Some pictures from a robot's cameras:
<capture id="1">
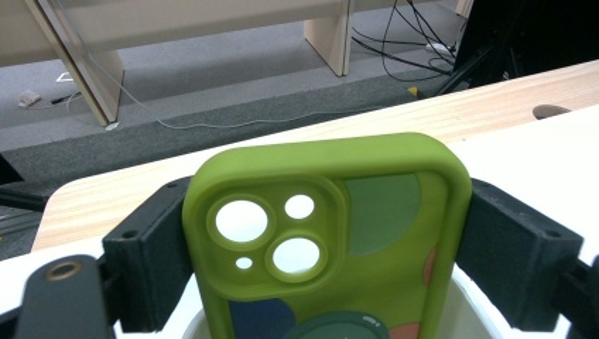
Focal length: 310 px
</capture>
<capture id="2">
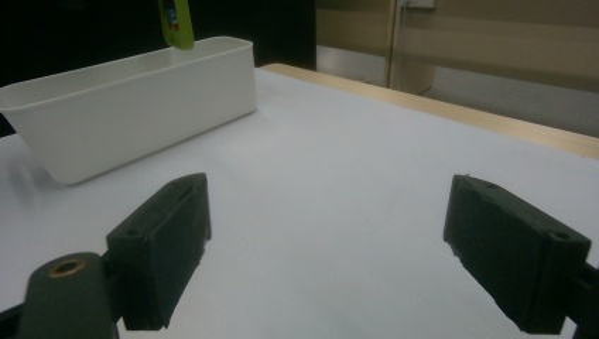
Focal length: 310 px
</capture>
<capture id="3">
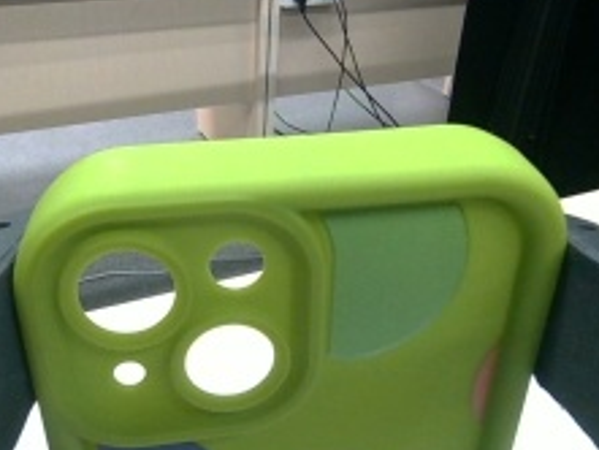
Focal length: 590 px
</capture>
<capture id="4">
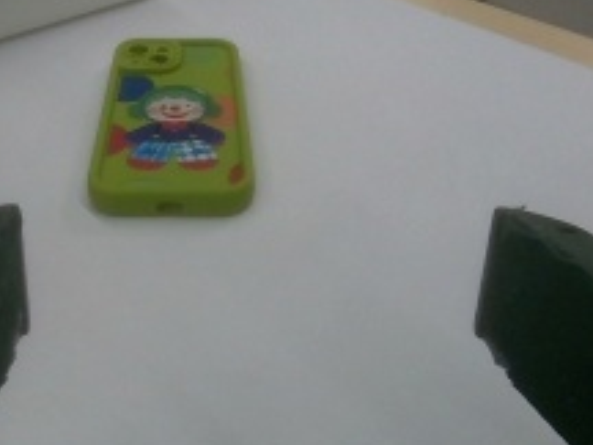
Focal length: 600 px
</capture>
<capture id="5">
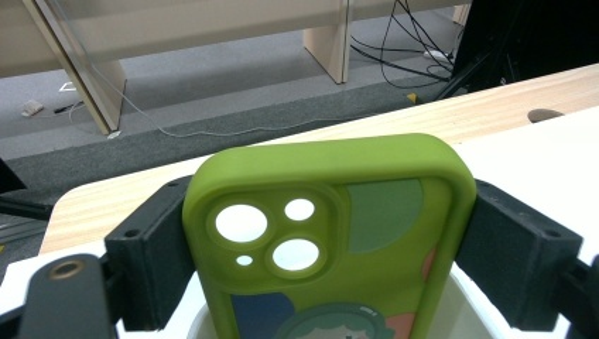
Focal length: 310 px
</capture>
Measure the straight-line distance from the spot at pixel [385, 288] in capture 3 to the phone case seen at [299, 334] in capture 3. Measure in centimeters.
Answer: 1.4
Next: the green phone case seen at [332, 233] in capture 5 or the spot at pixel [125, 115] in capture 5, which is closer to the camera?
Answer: green phone case seen at [332, 233] in capture 5
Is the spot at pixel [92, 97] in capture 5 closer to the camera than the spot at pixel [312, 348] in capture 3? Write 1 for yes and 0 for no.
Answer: 0
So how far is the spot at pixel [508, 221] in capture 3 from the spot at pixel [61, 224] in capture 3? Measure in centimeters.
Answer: 6.1
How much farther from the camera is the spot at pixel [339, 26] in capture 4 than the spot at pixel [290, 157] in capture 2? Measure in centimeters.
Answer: 7.3
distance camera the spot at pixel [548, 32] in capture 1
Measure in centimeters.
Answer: 109.5
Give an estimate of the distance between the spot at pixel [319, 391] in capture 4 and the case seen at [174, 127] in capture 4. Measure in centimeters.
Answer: 15.1
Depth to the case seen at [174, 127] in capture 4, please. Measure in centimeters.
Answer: 29.3
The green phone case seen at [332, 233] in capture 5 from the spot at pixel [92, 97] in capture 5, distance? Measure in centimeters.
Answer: 162.7
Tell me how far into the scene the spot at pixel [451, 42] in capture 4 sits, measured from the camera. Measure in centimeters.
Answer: 41.9
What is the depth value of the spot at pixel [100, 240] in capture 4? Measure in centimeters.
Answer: 24.7
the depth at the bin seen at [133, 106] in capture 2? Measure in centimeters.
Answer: 33.7
